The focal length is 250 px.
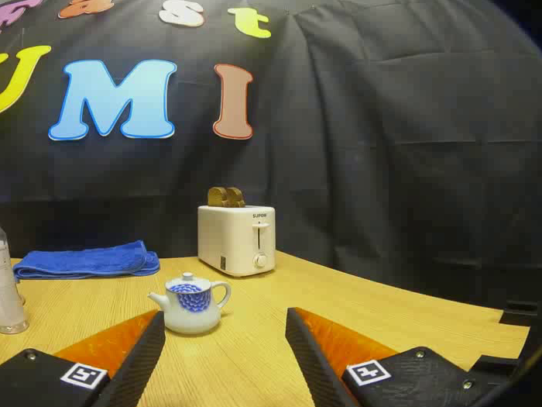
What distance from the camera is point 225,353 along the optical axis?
0.238 meters

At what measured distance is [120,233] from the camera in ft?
1.870

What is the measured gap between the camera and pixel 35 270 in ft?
1.059

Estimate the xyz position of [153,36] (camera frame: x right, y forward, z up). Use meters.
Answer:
(-0.365, 0.602, 0.673)

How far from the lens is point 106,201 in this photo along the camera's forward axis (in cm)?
54.0

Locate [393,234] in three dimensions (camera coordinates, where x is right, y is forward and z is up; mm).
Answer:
(411, 745, -111)

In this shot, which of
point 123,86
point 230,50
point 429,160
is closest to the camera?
point 123,86

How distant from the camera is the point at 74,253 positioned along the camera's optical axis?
471mm

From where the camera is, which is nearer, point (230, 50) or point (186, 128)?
point (186, 128)

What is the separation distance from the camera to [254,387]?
0.179 m

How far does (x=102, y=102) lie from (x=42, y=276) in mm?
538

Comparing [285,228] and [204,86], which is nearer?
[204,86]

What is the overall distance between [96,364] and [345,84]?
41.62 inches

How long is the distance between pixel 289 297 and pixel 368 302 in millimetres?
148

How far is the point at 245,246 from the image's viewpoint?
1.686 ft

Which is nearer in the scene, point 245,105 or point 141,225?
point 141,225

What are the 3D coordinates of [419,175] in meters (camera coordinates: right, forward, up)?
(0.484, 0.692, 0.100)

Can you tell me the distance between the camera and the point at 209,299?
292 mm

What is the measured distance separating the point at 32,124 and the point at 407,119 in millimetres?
1136

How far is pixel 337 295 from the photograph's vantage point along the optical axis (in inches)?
16.73

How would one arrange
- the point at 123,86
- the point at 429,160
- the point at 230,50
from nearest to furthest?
the point at 123,86 < the point at 429,160 < the point at 230,50

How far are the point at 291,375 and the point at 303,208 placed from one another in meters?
0.712

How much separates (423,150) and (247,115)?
614 millimetres
